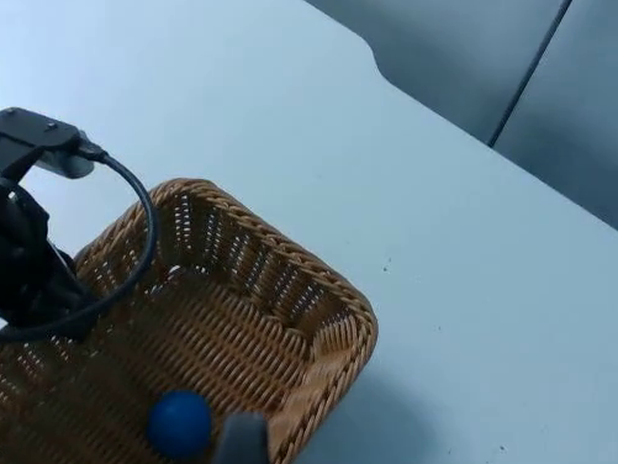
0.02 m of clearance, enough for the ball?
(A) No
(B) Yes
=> A
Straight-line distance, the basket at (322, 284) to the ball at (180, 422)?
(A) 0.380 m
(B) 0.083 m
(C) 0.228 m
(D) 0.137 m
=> D
